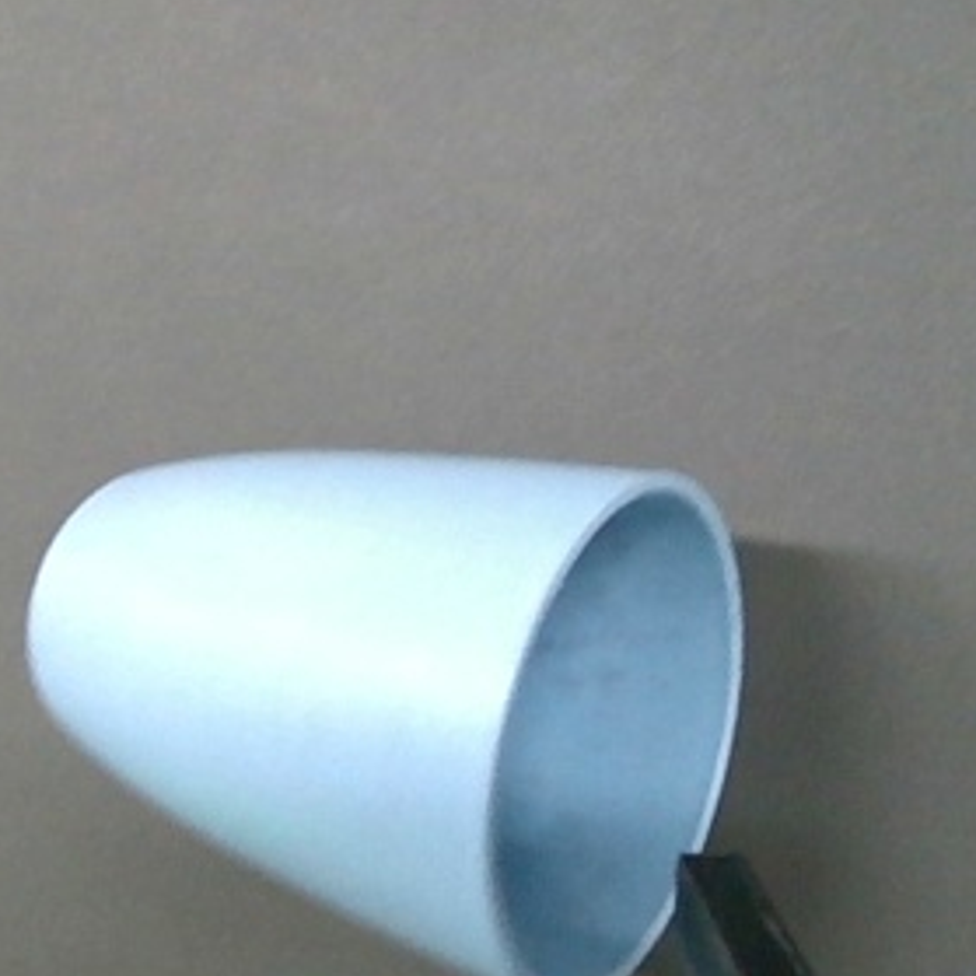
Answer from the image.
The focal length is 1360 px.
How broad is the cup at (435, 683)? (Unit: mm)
70 mm

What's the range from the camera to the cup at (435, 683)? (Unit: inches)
6.9 in

